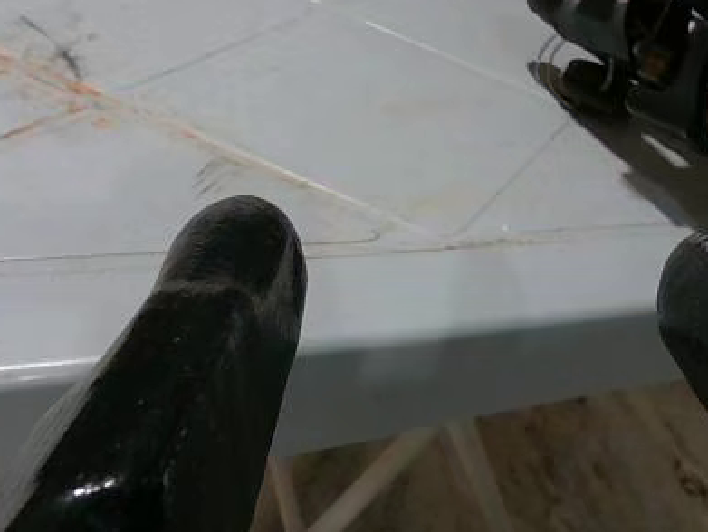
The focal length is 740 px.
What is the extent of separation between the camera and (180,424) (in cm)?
6.4

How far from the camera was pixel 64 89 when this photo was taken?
9.06 inches

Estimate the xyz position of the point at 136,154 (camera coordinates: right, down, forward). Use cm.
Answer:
(-6.0, -3.1, 21.3)

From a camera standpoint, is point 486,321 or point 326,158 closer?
point 486,321

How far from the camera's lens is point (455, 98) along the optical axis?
0.874 feet

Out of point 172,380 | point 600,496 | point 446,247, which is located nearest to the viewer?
point 172,380

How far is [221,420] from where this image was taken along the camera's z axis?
0.235ft

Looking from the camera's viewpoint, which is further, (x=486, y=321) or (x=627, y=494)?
(x=627, y=494)

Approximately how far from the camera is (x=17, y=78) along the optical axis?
22.9 centimetres

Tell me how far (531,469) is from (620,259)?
879 millimetres

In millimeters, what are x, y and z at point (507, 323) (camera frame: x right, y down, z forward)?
(38, 14, 180)

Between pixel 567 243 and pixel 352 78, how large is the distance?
0.103 metres

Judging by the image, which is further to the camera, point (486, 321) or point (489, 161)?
point (489, 161)

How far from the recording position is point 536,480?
1.010 meters

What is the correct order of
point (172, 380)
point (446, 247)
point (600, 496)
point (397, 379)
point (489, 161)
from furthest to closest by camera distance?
point (600, 496) → point (489, 161) → point (446, 247) → point (397, 379) → point (172, 380)

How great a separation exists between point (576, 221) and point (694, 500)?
38.30 inches

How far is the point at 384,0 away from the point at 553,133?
108 mm

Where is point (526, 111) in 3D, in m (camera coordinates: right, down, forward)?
(0.065, -0.058, 0.270)

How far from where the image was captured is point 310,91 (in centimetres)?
25.5

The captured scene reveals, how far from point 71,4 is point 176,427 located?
0.249 metres

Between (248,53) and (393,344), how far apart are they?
5.62 inches

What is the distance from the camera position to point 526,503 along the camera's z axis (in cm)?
98.4

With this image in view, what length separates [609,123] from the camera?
275mm
